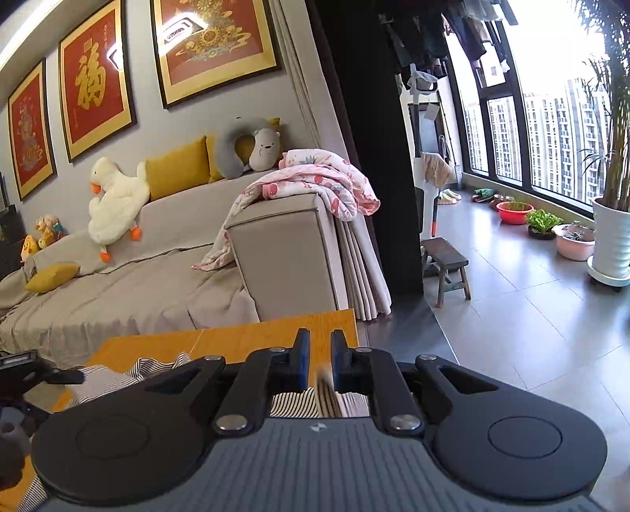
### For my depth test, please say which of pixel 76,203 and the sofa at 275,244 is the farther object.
pixel 76,203

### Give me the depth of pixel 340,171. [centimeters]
86cm

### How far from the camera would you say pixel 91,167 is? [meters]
1.39m

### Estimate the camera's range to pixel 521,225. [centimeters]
186cm

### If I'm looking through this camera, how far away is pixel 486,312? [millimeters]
1129mm

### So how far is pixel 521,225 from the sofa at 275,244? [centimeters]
206cm

